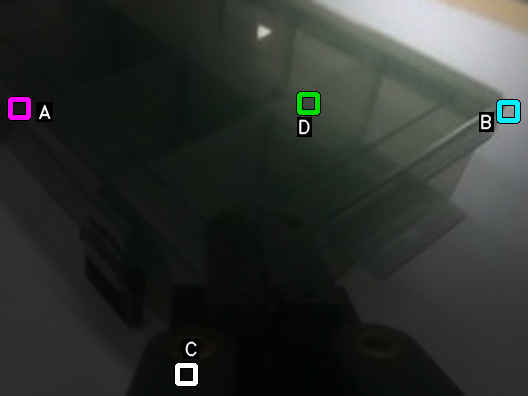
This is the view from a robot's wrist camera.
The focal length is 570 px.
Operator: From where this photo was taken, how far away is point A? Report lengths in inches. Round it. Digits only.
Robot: 7
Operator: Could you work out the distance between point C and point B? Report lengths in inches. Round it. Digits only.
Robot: 10
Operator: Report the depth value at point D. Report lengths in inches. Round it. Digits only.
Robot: 8
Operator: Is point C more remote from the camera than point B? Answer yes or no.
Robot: no
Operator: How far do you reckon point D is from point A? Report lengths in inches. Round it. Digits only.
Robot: 4
